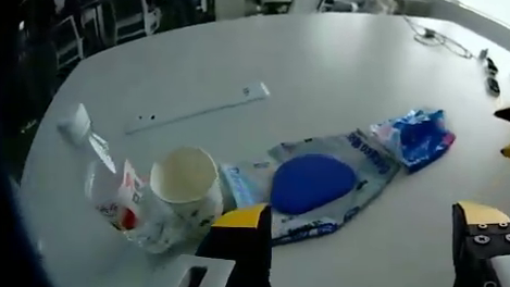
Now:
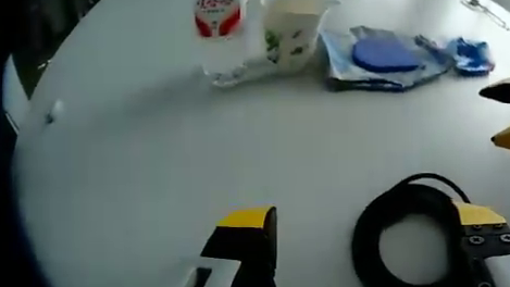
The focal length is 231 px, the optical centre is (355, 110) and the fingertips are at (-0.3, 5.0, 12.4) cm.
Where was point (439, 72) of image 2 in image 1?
[380, 186]
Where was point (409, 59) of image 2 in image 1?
[342, 178]
